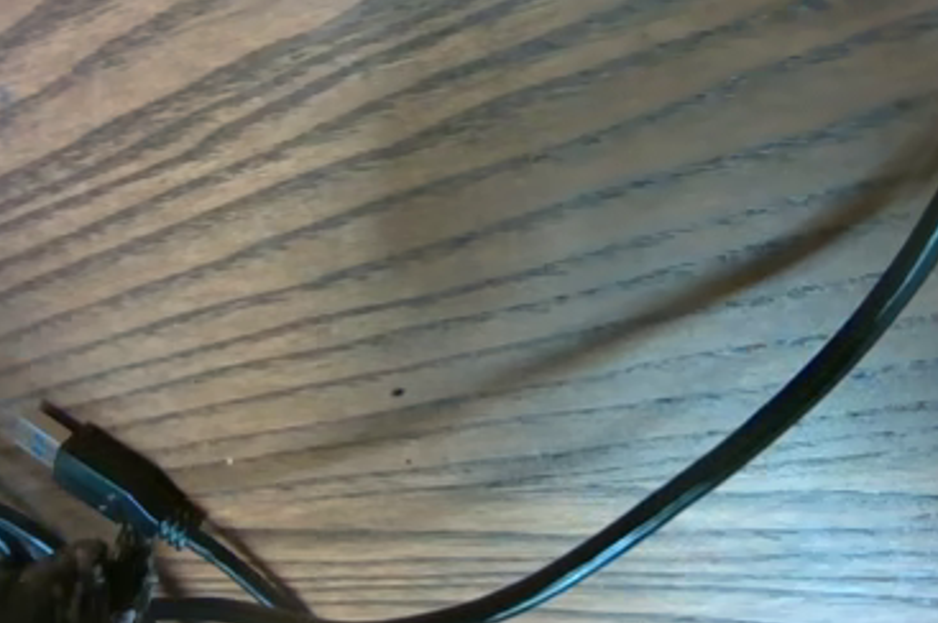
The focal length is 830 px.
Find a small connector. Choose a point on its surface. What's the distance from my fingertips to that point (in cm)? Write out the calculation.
Where the fingertips would meet: pixel (553, 586), depth ≈ 9.5 cm
Small connector: pixel (111, 478), depth ≈ 18.9 cm
Forward = object depth − fingertip depth = 18.9 − 9.5 = 9.4 cm
Right of the fingertips ≈ -10.2 cm
Down from the fingertips ≈ 1.0 cm
Total distance = √(forward² + right² + down²) = √(9.4² + (-10.2)² + 1.0²) = 13.9 cm
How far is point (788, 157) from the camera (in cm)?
12.6
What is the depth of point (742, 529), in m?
0.162
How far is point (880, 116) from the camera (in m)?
0.120
